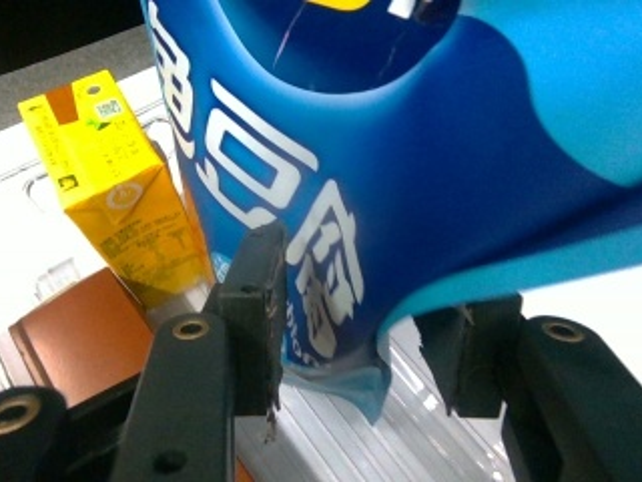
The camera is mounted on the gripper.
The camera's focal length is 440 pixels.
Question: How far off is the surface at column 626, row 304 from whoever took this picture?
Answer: 26.9 centimetres

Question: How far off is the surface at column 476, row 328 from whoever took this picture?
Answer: 7.7 centimetres

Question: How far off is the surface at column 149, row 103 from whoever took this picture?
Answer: 33.2 centimetres

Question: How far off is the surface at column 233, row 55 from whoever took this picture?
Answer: 10.5 centimetres

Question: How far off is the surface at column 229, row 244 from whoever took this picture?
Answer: 14.4 centimetres

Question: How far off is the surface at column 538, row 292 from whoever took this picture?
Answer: 27.2 centimetres

